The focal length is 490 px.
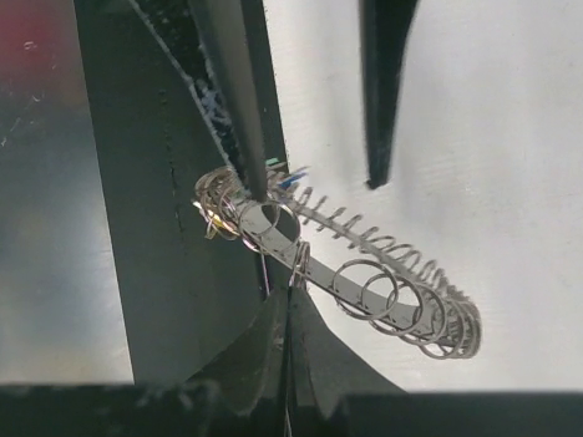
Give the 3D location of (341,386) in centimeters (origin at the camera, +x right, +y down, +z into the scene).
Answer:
(0.8, 2.7, 7.6)

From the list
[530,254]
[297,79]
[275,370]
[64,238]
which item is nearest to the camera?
[275,370]

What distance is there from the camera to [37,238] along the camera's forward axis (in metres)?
0.440

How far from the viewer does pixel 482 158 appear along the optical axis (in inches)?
13.91

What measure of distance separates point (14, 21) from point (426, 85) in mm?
364

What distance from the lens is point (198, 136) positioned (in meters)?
0.400

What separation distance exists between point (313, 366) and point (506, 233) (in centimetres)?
30.6

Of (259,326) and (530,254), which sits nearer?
(259,326)

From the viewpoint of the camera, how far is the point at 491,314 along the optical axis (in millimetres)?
355

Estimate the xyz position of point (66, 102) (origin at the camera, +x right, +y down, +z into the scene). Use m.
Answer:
(-0.197, -0.101, 0.429)

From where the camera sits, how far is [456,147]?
0.358 m

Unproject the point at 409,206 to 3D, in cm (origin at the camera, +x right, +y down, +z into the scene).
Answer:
(8.9, -0.9, 36.7)

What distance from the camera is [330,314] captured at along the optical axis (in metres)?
0.385

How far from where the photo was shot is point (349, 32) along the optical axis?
1.227 feet

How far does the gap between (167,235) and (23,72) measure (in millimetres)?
201

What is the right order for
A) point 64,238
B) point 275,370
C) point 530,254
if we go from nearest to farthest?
point 275,370, point 530,254, point 64,238

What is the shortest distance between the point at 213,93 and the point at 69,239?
37.2 centimetres

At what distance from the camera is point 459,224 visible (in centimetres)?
35.9

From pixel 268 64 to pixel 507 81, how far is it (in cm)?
17.9

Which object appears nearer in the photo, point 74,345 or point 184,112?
point 184,112

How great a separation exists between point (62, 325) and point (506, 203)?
1.276ft

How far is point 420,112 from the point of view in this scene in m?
0.363

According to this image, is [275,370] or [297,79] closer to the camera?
[275,370]
